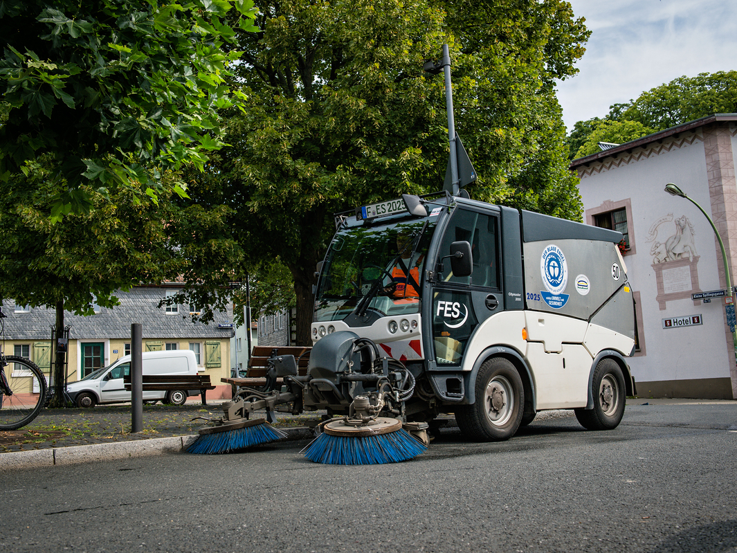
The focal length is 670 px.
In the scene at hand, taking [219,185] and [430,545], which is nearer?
[430,545]

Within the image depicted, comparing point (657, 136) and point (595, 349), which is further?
point (657, 136)

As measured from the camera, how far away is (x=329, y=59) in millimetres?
15965

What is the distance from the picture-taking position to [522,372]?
7895mm

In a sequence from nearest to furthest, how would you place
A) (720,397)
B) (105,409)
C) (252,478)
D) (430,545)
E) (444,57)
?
(430,545) < (252,478) < (444,57) < (105,409) < (720,397)

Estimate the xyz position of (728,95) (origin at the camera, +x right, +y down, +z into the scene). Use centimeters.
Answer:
(1921, -964, 3629)

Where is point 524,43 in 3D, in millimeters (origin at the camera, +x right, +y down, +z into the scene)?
(4204, -6270, 18190)

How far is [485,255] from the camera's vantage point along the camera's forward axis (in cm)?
772

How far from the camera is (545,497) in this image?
3977 millimetres

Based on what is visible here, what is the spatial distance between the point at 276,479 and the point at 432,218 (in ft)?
11.8

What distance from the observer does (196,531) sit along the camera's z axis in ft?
10.9

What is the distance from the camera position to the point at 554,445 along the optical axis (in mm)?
6998

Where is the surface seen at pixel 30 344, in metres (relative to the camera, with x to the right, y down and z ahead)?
(-17.21, 3.45, 34.03)

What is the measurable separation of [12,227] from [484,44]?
12011mm

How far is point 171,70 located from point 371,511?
15.2 feet

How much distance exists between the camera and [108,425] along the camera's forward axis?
9198 mm

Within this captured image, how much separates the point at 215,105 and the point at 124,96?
4.28 ft

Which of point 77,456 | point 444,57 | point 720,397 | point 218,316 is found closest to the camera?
point 77,456

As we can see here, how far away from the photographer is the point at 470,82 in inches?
552

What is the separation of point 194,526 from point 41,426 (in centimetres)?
649

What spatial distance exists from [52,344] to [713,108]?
113 feet

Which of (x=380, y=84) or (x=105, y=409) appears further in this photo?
(x=105, y=409)

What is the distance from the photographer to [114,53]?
6.29 metres
